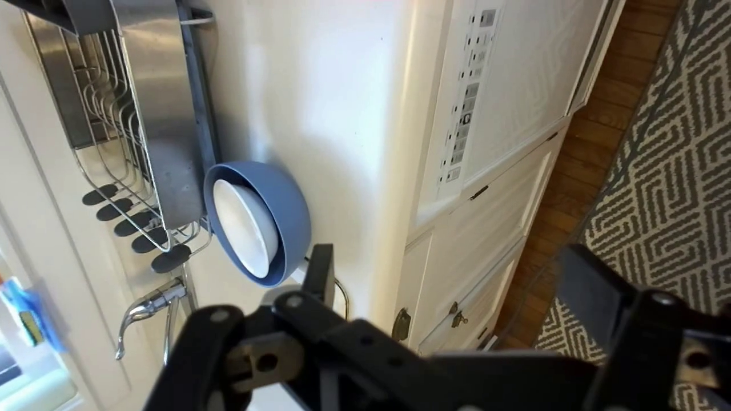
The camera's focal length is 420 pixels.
(1) How far does the camera sit from the spot at x=607, y=28?
Solution: ~88.0 cm
(2) How far does the camera sit from the spot at x=35, y=241?
Solution: ~82.3 cm
(3) How far does the camera sit from the spot at x=93, y=132?
Solution: ~76.9 cm
